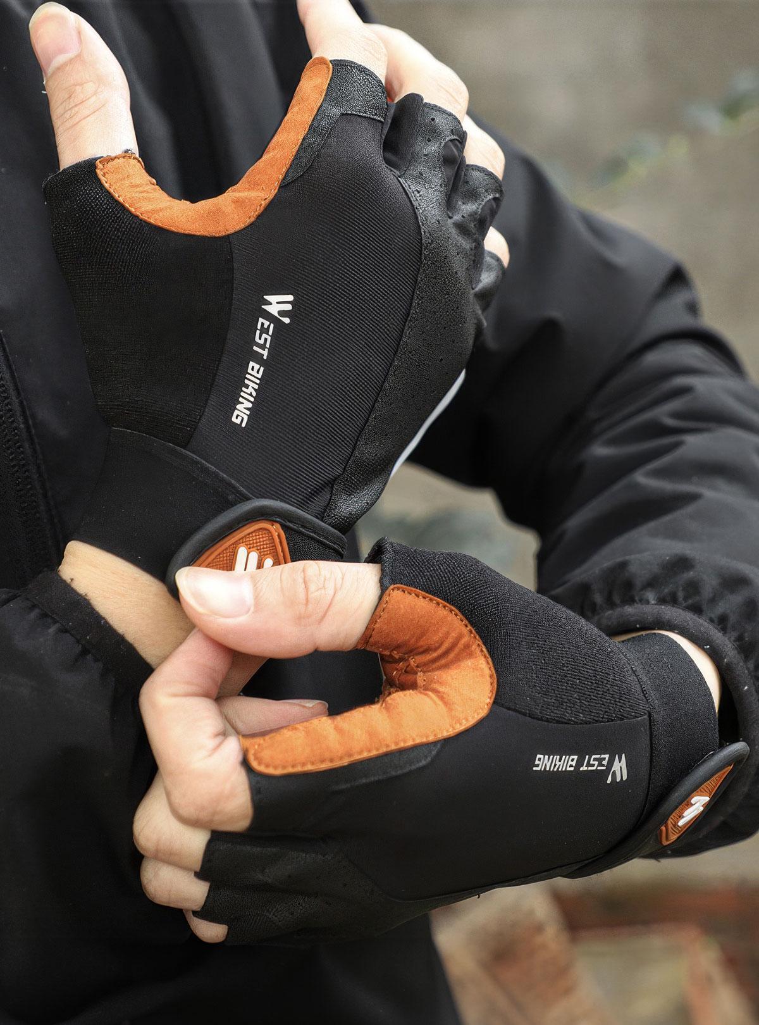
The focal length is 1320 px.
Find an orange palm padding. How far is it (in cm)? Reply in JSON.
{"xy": [408, 697], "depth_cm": 34.4}
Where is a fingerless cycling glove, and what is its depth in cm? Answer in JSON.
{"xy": [469, 763], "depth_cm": 34.3}
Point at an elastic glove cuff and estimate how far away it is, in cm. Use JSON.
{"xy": [190, 512], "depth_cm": 35.4}
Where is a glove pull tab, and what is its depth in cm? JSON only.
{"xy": [675, 811], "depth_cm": 37.3}
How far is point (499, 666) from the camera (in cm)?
35.6
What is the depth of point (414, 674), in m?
0.361
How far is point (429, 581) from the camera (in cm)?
35.6
